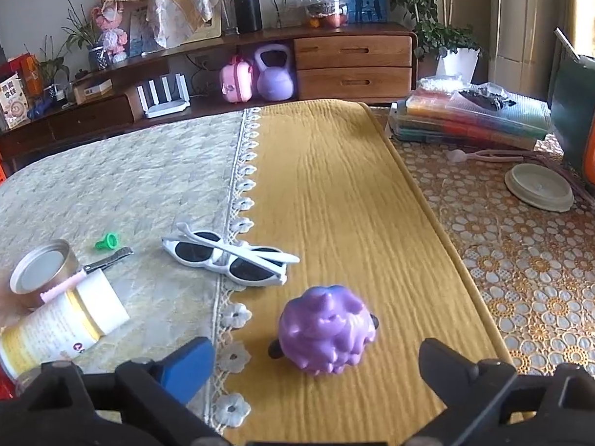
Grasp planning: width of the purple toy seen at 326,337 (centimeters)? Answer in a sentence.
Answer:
The purple toy seen at 326,337 is roughly 4.8 centimeters across.
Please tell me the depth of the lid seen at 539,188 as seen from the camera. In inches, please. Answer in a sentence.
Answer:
The range from the camera to the lid seen at 539,188 is 13.3 inches.
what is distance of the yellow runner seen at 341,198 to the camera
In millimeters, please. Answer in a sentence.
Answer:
From the viewpoint of this photo, the yellow runner seen at 341,198 is 346 millimeters away.
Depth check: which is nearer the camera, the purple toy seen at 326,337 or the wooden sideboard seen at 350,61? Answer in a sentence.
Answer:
Of the purple toy seen at 326,337 and the wooden sideboard seen at 350,61, the lower depth value goes to the purple toy.
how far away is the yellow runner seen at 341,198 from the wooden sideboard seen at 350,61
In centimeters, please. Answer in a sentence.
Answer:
The 3D distance between the wooden sideboard seen at 350,61 and the yellow runner seen at 341,198 comes to 131.2 centimeters.
